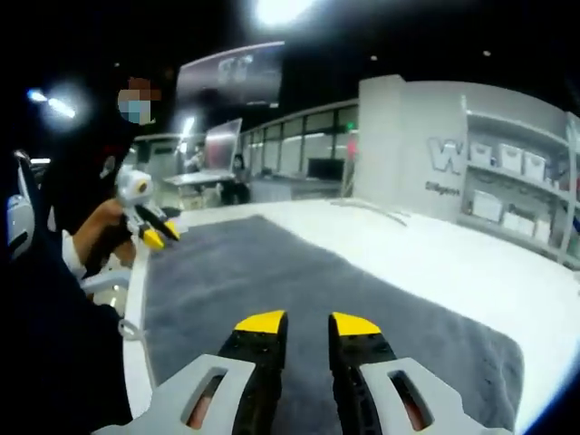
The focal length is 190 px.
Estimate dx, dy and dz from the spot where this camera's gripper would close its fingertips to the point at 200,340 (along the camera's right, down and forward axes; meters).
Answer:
(-0.112, 0.059, 0.020)

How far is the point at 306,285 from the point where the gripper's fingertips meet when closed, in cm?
14.3

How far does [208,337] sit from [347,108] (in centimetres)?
427.7

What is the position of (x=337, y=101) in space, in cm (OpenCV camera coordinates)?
(76.9, -261.7, 343.3)

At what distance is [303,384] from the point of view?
118 millimetres

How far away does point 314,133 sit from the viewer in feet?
13.872

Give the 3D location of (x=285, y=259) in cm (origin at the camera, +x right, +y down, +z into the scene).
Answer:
(-2.9, 6.2, 34.3)

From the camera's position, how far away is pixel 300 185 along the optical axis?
2480 millimetres

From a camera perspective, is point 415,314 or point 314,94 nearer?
point 415,314

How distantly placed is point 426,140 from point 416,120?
1.104 feet

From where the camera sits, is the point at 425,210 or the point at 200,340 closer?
the point at 200,340

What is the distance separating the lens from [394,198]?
2520 mm

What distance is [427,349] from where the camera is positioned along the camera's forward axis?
14.1cm

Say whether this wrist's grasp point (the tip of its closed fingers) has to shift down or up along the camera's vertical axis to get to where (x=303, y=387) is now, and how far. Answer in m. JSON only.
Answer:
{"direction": "down", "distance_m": 0.076}

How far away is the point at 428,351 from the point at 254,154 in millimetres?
6547

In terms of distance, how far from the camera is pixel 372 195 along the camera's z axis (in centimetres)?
274.0

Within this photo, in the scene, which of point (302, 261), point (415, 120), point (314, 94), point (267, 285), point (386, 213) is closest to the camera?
point (267, 285)

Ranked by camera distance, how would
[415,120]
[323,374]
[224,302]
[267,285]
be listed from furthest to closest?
[415,120] > [267,285] > [224,302] > [323,374]

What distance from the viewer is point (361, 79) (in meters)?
2.441

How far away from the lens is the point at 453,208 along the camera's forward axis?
1.930 meters

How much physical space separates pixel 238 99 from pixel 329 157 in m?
3.591

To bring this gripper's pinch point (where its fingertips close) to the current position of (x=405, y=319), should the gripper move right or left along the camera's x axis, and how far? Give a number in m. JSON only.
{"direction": "right", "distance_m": 0.118}

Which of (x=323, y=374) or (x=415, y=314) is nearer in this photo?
(x=323, y=374)

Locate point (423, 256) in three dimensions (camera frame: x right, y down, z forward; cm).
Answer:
(29.5, 7.4, 39.3)

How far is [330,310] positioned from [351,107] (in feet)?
13.591

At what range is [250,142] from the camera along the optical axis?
5.906 m

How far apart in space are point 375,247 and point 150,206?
0.530 m
